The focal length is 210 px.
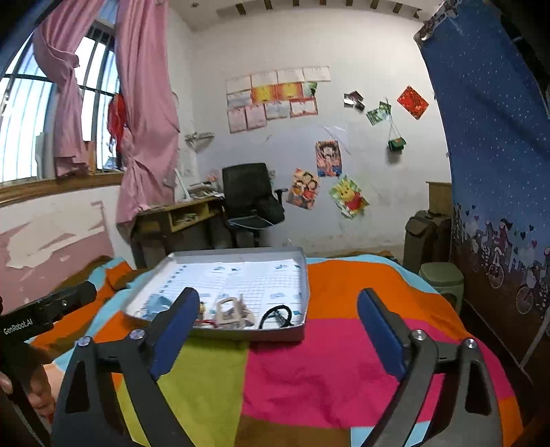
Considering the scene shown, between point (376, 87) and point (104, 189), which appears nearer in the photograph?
point (104, 189)

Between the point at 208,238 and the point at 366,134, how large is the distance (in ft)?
6.542

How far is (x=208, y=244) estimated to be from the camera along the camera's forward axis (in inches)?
88.00

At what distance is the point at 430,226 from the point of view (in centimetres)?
96.3

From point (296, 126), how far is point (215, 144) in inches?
34.43

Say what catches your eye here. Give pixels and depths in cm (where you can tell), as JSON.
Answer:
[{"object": "striped blanket", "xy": [309, 361], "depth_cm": 24.3}, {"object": "desk", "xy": [179, 213]}]

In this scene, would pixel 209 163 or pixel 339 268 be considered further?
pixel 209 163

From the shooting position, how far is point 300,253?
0.462 metres

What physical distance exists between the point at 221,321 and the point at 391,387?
0.253 meters

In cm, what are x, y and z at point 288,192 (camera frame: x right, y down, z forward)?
(12.2, -38.1, 206.7)

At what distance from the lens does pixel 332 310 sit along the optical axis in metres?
0.313

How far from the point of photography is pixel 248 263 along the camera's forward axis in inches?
18.73

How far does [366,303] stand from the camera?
0.093 meters

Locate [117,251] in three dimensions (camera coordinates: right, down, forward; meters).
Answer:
(-0.969, 0.122, 1.013)

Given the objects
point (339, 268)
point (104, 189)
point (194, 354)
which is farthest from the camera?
point (104, 189)

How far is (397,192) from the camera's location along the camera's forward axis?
1886 mm

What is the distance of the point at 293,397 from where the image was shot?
0.207m

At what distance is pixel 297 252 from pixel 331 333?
221 millimetres
